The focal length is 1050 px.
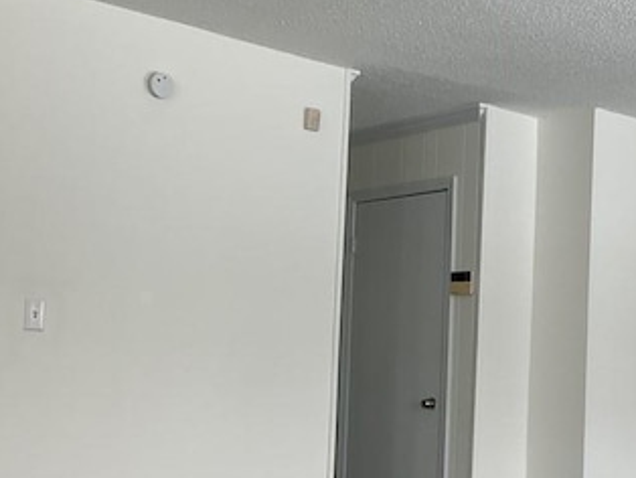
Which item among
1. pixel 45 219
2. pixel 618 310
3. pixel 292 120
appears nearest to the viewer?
pixel 45 219

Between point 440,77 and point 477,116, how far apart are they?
550 mm

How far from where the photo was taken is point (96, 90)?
382 cm

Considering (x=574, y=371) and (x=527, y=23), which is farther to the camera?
(x=574, y=371)

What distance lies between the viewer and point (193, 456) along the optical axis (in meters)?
3.97

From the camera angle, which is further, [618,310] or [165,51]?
[618,310]

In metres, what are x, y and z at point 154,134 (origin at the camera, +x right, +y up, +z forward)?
(-0.60, 0.39, 3.95)

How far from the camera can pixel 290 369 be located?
4282 millimetres

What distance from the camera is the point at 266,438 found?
4186 millimetres

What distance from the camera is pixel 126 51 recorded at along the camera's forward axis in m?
3.91

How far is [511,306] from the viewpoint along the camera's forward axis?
17.1ft

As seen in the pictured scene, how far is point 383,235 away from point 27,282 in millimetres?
2459

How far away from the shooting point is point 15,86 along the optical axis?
364 cm

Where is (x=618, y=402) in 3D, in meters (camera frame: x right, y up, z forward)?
(1.49, -0.81, 5.11)

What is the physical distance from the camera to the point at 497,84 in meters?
4.75

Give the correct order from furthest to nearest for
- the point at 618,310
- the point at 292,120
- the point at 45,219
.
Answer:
the point at 618,310 → the point at 292,120 → the point at 45,219

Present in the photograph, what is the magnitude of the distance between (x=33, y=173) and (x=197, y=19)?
0.86 meters

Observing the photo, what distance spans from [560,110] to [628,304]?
1.03 meters

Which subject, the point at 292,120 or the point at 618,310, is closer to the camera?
the point at 292,120

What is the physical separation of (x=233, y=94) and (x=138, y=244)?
74 centimetres

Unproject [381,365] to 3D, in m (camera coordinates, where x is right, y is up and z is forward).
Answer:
(0.34, -0.68, 5.60)

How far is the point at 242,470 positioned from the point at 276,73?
161 centimetres

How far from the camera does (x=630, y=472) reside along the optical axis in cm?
514
